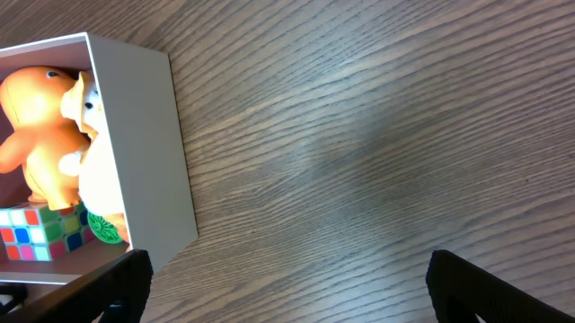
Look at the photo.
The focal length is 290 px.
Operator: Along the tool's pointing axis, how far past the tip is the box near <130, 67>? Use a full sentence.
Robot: The fingertips would draw level with the box near <130, 67> after a forward move of 0.170 meters.
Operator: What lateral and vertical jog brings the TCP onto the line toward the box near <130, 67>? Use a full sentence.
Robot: Relative to where the gripper currently aims, the box near <130, 67> lies 0.125 meters left and 0.042 meters up.
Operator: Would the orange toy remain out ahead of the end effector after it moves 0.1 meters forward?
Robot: Yes
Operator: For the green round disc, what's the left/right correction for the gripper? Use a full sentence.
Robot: For the fingers to line up with the green round disc, the hand should shift 0.189 meters left.
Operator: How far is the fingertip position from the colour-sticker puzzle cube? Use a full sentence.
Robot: The colour-sticker puzzle cube lies roughly 0.303 meters from the fingertips.
